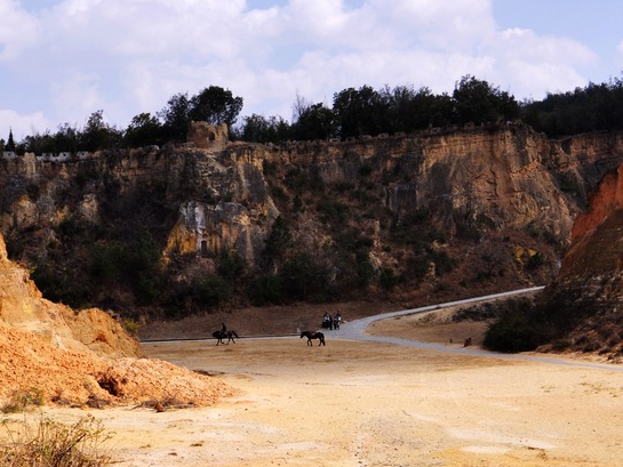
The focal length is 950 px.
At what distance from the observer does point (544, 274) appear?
209ft

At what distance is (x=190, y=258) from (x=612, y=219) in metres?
30.3

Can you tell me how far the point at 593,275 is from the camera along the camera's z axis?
36.2m

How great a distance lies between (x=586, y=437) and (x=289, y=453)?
5191 millimetres

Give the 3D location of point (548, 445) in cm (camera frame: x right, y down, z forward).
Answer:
(369, 332, 1496)

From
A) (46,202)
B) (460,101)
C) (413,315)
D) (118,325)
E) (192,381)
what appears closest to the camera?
(192,381)

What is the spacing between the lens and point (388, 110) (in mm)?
79095

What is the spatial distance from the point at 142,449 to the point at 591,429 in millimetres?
7852

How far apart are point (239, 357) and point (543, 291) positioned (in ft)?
45.8

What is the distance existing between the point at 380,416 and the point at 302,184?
53647mm

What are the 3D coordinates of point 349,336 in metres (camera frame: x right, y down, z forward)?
(1.81, 4.98, 46.09)

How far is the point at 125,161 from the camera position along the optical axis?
67446mm

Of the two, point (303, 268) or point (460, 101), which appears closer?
point (303, 268)

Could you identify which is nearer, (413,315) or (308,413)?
(308,413)

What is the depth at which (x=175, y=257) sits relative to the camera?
6107 cm

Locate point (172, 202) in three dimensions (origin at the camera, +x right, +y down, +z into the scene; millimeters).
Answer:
(-9531, -2108, 64577)

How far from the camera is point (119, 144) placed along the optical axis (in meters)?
78.2

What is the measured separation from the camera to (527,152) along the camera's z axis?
231 feet

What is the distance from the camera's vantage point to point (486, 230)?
6736 cm

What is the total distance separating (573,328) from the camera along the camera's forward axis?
111ft

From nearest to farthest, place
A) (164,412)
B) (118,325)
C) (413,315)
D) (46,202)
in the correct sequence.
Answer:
(164,412), (118,325), (413,315), (46,202)

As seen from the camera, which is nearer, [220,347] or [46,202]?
[220,347]

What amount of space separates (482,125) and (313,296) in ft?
70.1
